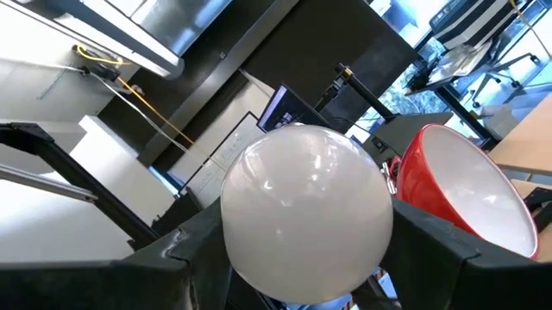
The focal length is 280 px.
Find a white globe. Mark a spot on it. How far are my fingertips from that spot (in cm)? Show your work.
Where the fingertips would meet: pixel (308, 203), depth ~ 10.9 cm
White globe: pixel (305, 197), depth ~ 7.7 cm
Forward = object depth - fingertip depth = 7.7 - 10.9 = -3.2 cm
Right of the fingertips ~ -0.4 cm
Down from the fingertips ~ -0.7 cm
Distance = sqrt(forward**2 + right**2 + down**2) = sqrt((-3.2)**2 + (-0.4)**2 + (-0.7)**2) = 3.3 cm
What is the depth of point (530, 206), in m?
0.69
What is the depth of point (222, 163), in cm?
302.0
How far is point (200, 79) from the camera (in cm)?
331.7
